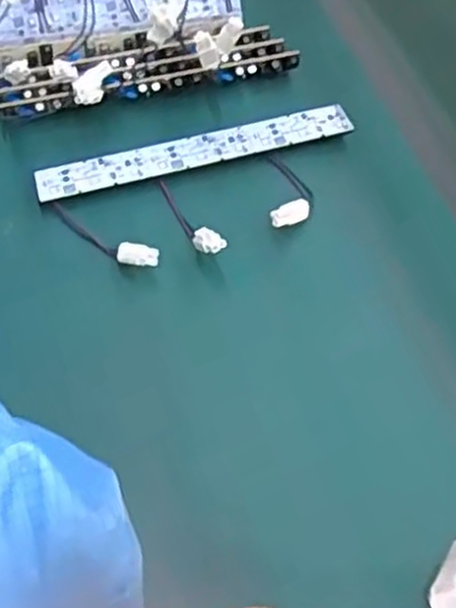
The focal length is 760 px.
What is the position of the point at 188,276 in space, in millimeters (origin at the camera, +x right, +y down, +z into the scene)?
(-22, -16, 418)

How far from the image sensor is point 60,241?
430 millimetres

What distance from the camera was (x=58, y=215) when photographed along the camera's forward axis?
17.00 inches

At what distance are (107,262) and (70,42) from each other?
0.532 ft

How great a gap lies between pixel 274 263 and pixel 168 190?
75mm

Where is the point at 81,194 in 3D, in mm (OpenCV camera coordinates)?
(-85, -64, 433)

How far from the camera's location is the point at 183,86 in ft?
1.54

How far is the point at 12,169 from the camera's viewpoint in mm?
441

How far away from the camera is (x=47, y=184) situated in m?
0.43

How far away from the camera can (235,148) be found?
1.474 feet

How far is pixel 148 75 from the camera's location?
0.47m

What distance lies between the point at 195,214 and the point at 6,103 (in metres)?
0.14

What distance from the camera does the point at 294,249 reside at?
423mm

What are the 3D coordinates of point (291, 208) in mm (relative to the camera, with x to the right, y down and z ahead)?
(34, -54, 420)

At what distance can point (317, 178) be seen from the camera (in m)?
0.44

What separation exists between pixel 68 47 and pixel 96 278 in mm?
164
